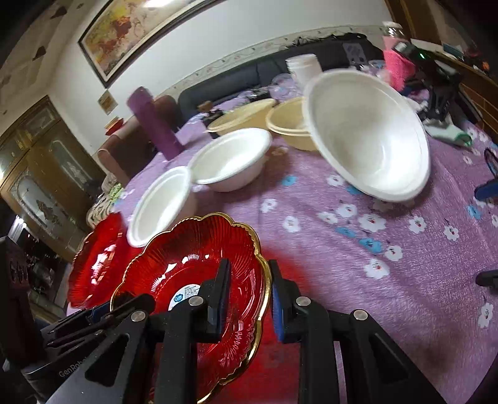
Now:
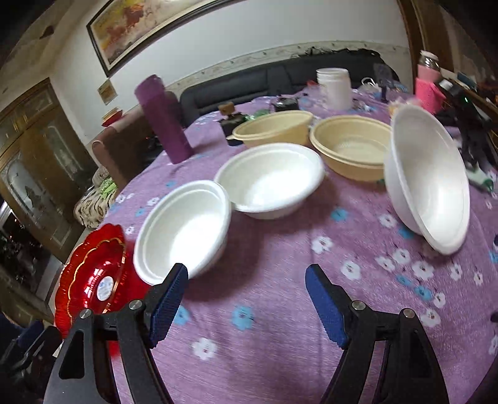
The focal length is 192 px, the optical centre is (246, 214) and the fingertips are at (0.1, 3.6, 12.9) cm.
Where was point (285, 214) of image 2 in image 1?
[240, 185]
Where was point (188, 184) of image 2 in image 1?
[168, 172]
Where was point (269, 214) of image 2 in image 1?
[226, 186]
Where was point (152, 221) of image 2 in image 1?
[142, 204]
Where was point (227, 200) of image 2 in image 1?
[190, 178]
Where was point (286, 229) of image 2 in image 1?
[243, 197]
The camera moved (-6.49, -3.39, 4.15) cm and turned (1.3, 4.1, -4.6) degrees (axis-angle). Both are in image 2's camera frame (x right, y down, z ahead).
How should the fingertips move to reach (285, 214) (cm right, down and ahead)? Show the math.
In image 1: (240, 185)
Lens distortion: small
Without the rotation = (240, 185) rotated by (-1.3, -4.1, 4.6) degrees = (228, 188)
Disparity in x = 228 - 285 = -57 px
Pixels from centre = 228 - 246 = -18 px
Depth = (focal length * move right - pixels from centre * move ahead) / disparity = (192 * (-6.49) - (-18) * 4.15) / (-57) = (-1246.08 - (-74.7)) / (-57) = -1171.38 / (-57) = 20.6 cm
Right of the camera = (x - centre x) * depth / focal length = (285 - 246) * 20.6 / 192 = 4.2 cm
Down from the camera = (y - centre y) * depth / focal length = (214 - 214) * 20.6 / 192 = 0.0 cm
Offset = (right, down, depth) - fingertips = (4.2, 0.0, 20.6) - (0.1, 3.6, 12.9) = (4.1, -3.6, 7.7) cm
Is that point where the fingertips would close? no
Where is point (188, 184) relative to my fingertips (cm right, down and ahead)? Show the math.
In image 1: (168, 172)
Lens distortion: too large to triangulate
Depth: about 23.1 cm
Right of the camera: about -7.3 cm
Down from the camera: about -3.8 cm
Offset = (right, down, depth) - fingertips = (-7.3, -3.8, 23.1) - (0.1, 3.6, 12.9) = (-7.4, -7.4, 10.2) cm
Is that point where the fingertips would close? no
